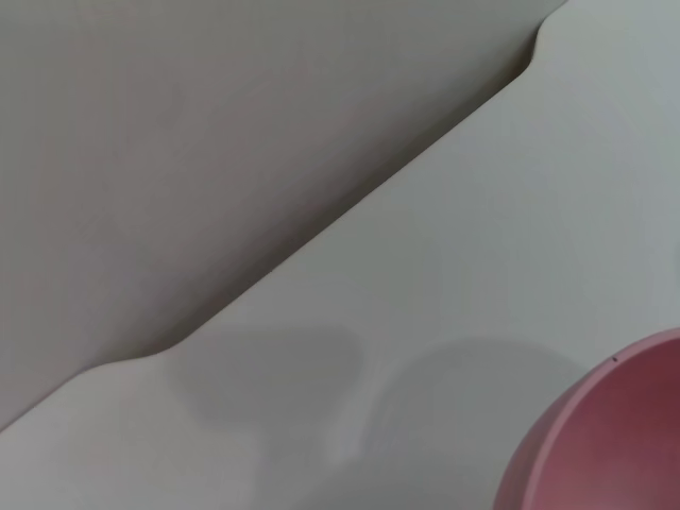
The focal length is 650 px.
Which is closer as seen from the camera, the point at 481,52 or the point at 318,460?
the point at 318,460

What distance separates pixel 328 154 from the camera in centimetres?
40.2

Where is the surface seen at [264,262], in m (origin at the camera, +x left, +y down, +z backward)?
(0.046, 0.003, -0.434)

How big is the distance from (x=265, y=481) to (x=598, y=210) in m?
0.251

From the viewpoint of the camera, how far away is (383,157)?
45.0cm

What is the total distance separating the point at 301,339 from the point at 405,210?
0.107 meters

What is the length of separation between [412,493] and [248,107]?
20.9cm

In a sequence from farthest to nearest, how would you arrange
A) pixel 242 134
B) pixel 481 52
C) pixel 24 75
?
pixel 481 52, pixel 242 134, pixel 24 75

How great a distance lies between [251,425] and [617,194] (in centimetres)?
25.9

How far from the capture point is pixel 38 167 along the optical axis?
0.260 meters

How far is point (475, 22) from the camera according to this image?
422 millimetres

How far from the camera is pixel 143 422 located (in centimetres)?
35.4

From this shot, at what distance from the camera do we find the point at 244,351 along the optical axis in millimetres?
370

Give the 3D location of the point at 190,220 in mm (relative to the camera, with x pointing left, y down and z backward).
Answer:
(77, -20, -351)

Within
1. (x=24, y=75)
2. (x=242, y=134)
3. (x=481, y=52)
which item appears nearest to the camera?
(x=24, y=75)

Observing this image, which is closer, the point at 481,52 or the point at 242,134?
the point at 242,134

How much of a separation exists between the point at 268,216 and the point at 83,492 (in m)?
0.183

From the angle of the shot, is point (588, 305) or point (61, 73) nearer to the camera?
point (61, 73)

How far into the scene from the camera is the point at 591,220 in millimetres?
394

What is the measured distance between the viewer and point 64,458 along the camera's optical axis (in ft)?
1.138

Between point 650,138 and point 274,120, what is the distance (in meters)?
0.248

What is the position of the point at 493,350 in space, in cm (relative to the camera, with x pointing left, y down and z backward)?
(-8.8, 5.1, -35.8)

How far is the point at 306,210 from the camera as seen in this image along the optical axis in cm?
42.7
